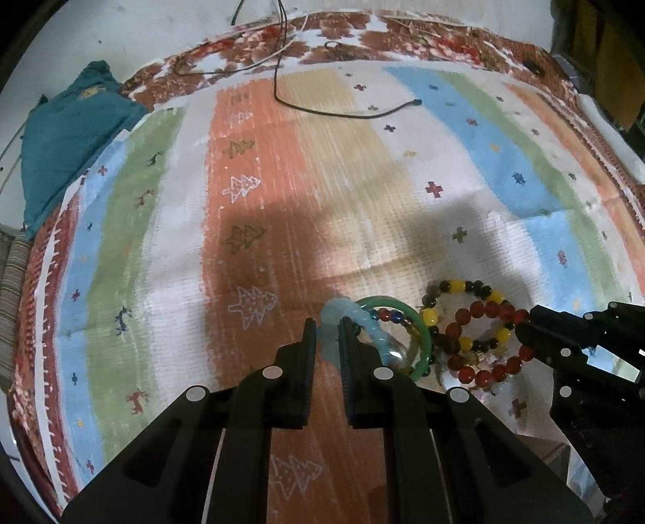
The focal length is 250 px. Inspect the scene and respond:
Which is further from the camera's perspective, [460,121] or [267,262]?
[460,121]

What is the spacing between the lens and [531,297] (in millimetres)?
174

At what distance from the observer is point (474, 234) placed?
20.2cm

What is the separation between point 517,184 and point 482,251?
13.0 cm

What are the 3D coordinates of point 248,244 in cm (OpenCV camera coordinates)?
(-6.8, -1.9, 20.9)

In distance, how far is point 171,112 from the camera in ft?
1.072

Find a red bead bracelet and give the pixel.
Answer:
(491, 310)

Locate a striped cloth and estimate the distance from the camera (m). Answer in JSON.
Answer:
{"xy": [362, 181], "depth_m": 0.234}

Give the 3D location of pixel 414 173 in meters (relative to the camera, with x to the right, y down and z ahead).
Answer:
(0.092, -0.097, 0.235)

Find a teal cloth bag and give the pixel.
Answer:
(68, 133)

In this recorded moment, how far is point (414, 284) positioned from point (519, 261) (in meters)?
0.119

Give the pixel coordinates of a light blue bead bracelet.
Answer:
[331, 332]

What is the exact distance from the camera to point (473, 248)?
19.8 centimetres

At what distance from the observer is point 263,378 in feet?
0.247

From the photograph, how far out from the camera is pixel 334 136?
0.867 ft

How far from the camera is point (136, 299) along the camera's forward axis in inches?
7.32

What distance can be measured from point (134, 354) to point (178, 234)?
0.415ft

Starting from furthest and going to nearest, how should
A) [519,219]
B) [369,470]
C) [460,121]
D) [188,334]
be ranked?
[460,121]
[519,219]
[188,334]
[369,470]

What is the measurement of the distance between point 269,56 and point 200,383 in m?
0.599

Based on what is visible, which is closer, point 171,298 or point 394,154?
point 171,298

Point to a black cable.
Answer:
(366, 117)

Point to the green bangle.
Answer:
(421, 323)

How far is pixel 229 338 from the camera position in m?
0.176
